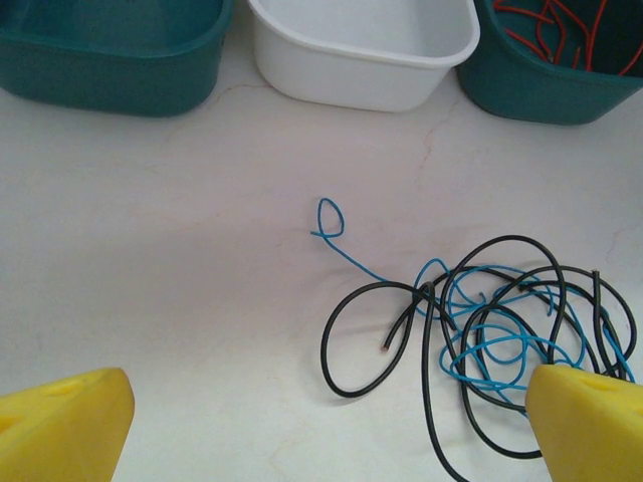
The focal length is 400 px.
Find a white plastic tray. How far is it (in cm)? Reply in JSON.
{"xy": [360, 54], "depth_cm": 24.1}
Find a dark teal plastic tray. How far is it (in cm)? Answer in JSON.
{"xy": [142, 57], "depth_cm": 20.5}
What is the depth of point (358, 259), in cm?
25.4
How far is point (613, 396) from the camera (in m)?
0.073
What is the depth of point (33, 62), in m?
0.210
